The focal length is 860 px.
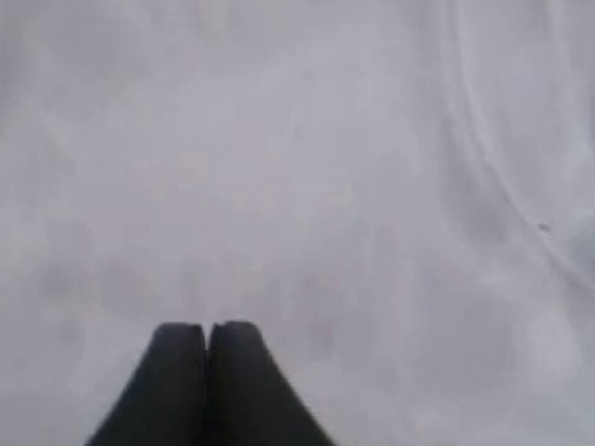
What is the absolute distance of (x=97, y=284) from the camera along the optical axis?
229 millimetres

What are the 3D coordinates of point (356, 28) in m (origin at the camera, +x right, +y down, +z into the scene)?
(0.015, -0.050, 0.223)

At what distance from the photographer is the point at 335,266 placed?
0.23m

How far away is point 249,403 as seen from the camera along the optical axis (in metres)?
0.10

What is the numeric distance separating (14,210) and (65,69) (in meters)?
0.04

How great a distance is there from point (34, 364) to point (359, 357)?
0.09 m

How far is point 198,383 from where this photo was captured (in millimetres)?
99

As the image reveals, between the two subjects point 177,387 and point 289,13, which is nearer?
point 177,387

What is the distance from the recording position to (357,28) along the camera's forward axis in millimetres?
223

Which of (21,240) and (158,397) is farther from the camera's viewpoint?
(21,240)

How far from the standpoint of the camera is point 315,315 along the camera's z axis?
230 mm

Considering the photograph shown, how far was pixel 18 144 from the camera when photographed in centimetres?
22.3

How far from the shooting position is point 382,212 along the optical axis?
0.23 metres

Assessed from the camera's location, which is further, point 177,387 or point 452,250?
point 452,250

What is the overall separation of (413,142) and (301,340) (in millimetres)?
59

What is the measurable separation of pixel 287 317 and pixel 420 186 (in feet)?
0.16

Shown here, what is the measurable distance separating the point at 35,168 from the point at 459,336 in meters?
0.12

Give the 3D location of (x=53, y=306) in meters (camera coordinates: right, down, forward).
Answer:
(-0.065, 0.023, 0.229)

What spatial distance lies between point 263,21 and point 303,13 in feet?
0.04

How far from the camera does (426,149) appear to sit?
227 millimetres

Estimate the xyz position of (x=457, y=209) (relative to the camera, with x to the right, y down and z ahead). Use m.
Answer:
(0.041, -0.004, 0.229)
